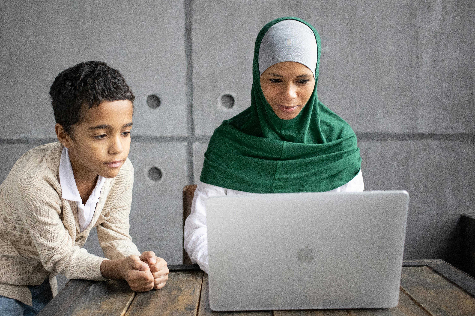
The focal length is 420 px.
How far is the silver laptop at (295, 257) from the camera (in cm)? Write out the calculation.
Edges: (207, 250), (404, 246)
True size ≈ 37.2 cm
Size in pixels = √((404 - 207)² + (250 - 246)²) = 197 px
Distance from the camera = focal length · true size / size in pixels = 420 · 37.2 / 197 = 79.3 cm
